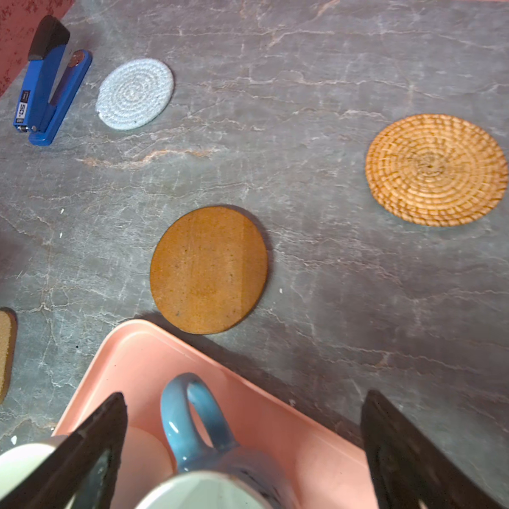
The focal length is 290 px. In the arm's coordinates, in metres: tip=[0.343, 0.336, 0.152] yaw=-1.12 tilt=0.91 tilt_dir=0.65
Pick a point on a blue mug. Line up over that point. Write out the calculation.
Blue mug: at (246, 467)
Spot straight below the gripper: (282, 393)
Gap right in the picture ≈ -0.009 m
Gap up in the picture ≈ -0.026 m
Picture right, in the arm's axes = (cos(yaw), sin(yaw)) = (cos(-1.12), sin(-1.12)) = (0.436, -0.900)
Picture up, in the arm's axes = (-sin(yaw), cos(yaw)) = (0.900, 0.436)
Move = gap right × picture right + gap up × picture up = -0.009 × (0.436, -0.900) + (-0.026) × (0.900, 0.436) = (-0.027, -0.003) m
New position = tip + move = (0.343, 0.336) + (-0.027, -0.003) = (0.316, 0.333) m
Distance to move = √((-0.027)² + (-0.003)²) = 0.027 m
Lined up to begin with (within 0.02 m)? 0.027 ≥ 0.02, so no
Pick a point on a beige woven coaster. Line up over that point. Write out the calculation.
Beige woven coaster: at (435, 161)
Spot straight below the gripper: (282, 393)
Gap right in the picture ≈ 0.144 m
Gap up in the picture ≈ 0.168 m
Picture right, in the arm's axes = (cos(yaw), sin(yaw)) = (cos(-1.12), sin(-1.12)) = (0.436, -0.900)
Picture up, in the arm's axes = (-sin(yaw), cos(yaw)) = (0.900, 0.436)
Move = gap right × picture right + gap up × picture up = 0.144 × (0.436, -0.900) + 0.168 × (0.900, 0.436) = (0.214, -0.056) m
New position = tip + move = (0.343, 0.336) + (0.214, -0.056) = (0.557, 0.280) m
Distance to move = √(0.214² + (-0.056)²) = 0.221 m
Lined up to begin with (within 0.02 m)? 0.221 ≥ 0.02, so no
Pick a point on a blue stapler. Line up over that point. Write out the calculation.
Blue stapler: at (39, 112)
Spot straight below the gripper: (282, 393)
Gap right in the picture ≈ -0.278 m
Gap up in the picture ≈ 0.299 m
Picture right, in the arm's axes = (cos(yaw), sin(yaw)) = (cos(-1.12), sin(-1.12)) = (0.436, -0.900)
Picture up, in the arm's axes = (-sin(yaw), cos(yaw)) = (0.900, 0.436)
Move = gap right × picture right + gap up × picture up = -0.278 × (0.436, -0.900) + 0.299 × (0.900, 0.436) = (0.148, 0.381) m
New position = tip + move = (0.343, 0.336) + (0.148, 0.381) = (0.491, 0.717) m
Distance to move = √(0.148² + 0.381²) = 0.409 m
Lined up to begin with (within 0.02 m)? 0.409 ≥ 0.02, so no
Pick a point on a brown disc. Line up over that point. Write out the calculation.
Brown disc: at (209, 260)
Spot straight below the gripper: (282, 393)
Gap right in the picture ≈ -0.057 m
Gap up in the picture ≈ 0.101 m
Picture right, in the arm's axes = (cos(yaw), sin(yaw)) = (cos(-1.12), sin(-1.12)) = (0.436, -0.900)
Picture up, in the arm's axes = (-sin(yaw), cos(yaw)) = (0.900, 0.436)
Move = gap right × picture right + gap up × picture up = -0.057 × (0.436, -0.900) + 0.101 × (0.900, 0.436) = (0.066, 0.095) m
New position = tip + move = (0.343, 0.336) + (0.066, 0.095) = (0.409, 0.431) m
Distance to move = √(0.066² + 0.095²) = 0.116 m
Lined up to begin with (within 0.02 m)? 0.116 ≥ 0.02, so no
